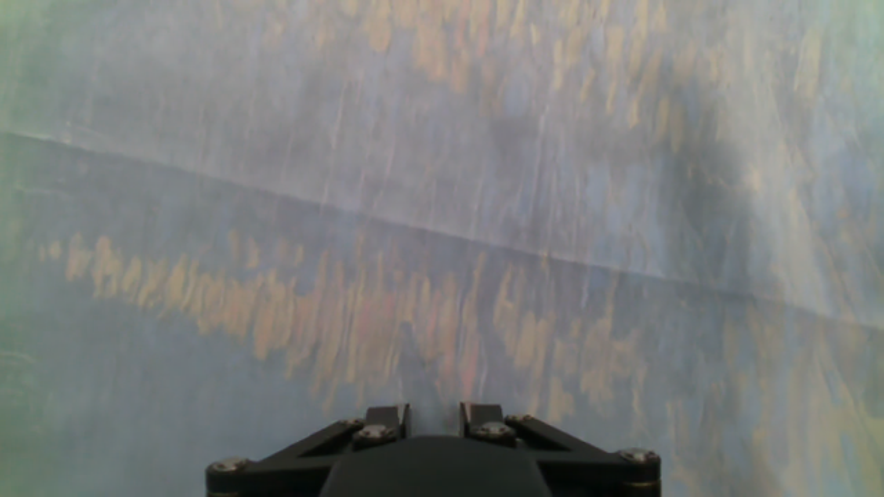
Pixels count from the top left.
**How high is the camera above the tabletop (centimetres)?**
26.0 cm

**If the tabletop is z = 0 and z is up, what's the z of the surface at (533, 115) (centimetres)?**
0.0 cm

